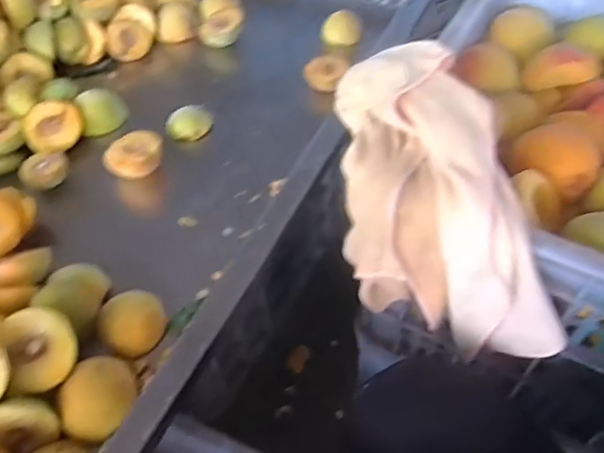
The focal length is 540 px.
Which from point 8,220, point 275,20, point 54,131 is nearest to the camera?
point 8,220

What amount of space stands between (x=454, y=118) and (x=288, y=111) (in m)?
0.316

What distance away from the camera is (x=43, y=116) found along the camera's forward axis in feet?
2.124

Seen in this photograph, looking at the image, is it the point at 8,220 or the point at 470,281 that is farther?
the point at 8,220

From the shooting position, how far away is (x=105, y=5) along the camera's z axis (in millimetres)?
746

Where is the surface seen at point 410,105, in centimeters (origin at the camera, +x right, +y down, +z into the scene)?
(7.9, -8.9, 39.4)

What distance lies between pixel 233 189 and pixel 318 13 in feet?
1.296

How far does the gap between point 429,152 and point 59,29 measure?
1.920 feet

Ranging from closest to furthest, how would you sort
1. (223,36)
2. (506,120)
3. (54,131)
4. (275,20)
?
(506,120)
(54,131)
(223,36)
(275,20)

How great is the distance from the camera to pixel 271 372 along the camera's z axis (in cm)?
88.3

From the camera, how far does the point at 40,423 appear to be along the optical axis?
41.4 cm

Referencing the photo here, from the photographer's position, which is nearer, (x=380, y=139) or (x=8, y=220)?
(x=380, y=139)

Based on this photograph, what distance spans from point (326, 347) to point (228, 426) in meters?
0.203

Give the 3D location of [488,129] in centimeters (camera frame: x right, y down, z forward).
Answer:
(13.3, -6.9, 38.4)

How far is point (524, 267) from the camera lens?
1.165 ft

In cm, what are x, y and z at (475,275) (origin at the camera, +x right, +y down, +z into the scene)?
(12.0, 3.4, 37.3)

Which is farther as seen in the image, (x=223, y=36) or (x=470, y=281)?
(x=223, y=36)

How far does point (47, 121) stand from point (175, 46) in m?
0.231

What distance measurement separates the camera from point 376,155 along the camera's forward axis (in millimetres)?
396

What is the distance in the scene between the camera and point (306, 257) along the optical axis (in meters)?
0.865

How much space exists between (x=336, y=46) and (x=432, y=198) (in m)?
0.437

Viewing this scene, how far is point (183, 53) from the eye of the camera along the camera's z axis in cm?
79.2

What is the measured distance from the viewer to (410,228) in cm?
38.2
